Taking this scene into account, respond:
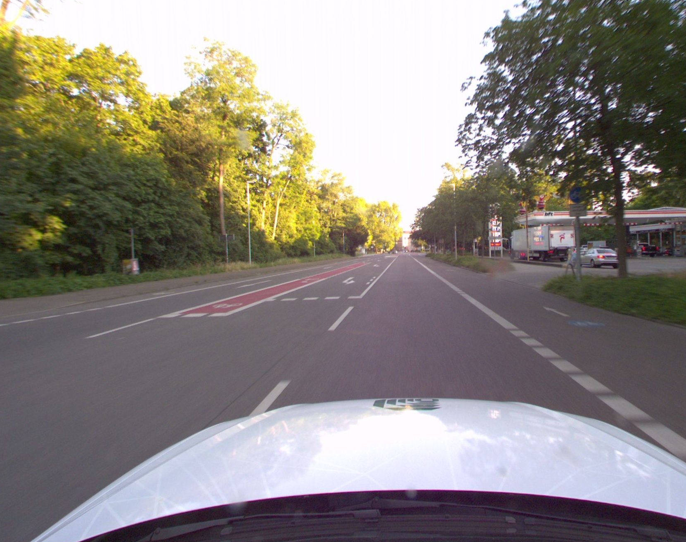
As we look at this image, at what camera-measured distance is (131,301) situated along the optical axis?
16345 mm

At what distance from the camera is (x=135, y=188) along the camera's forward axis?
25.1 meters

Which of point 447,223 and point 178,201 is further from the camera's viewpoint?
point 447,223

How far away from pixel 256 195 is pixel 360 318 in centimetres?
4297

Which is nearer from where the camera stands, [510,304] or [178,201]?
[510,304]

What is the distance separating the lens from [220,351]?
675cm

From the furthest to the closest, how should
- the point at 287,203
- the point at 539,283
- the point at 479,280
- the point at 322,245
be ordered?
the point at 322,245
the point at 287,203
the point at 479,280
the point at 539,283

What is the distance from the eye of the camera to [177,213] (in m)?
29.3

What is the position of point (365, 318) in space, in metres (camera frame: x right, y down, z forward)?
(0.57, 1.03, 9.13)

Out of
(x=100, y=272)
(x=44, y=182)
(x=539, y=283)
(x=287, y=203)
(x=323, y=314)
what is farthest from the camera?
(x=287, y=203)

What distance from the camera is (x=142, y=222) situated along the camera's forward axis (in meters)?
24.9

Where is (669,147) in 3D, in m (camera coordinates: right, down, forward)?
(7.90, -2.94, 8.48)

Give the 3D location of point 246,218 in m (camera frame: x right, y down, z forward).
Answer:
(-10.93, -6.18, 48.72)

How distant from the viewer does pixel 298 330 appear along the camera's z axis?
808cm

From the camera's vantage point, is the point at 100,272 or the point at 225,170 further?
the point at 225,170

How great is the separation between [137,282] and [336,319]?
60.6 feet

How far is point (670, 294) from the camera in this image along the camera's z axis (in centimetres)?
747

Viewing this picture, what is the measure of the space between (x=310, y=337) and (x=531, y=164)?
10098 mm

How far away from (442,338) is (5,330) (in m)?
9.88

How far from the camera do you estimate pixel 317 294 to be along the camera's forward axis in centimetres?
1473

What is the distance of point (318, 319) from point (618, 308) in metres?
7.03

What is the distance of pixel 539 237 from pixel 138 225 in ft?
118

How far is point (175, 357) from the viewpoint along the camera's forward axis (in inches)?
260
